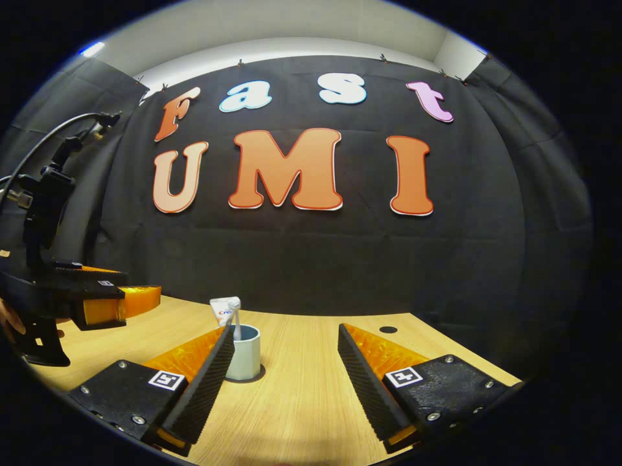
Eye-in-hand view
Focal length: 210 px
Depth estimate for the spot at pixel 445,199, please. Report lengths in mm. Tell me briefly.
Close to 551mm.
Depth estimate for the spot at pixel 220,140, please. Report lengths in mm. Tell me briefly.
Close to 649mm.
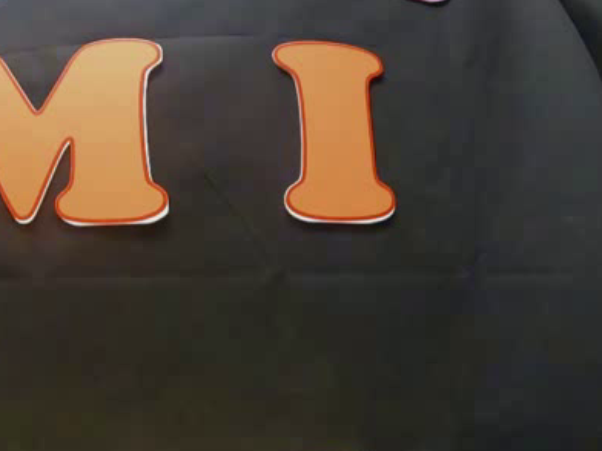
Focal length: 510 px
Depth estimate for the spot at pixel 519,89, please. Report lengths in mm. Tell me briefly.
Close to 713mm.
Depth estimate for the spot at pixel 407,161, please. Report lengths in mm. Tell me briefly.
Close to 657mm.
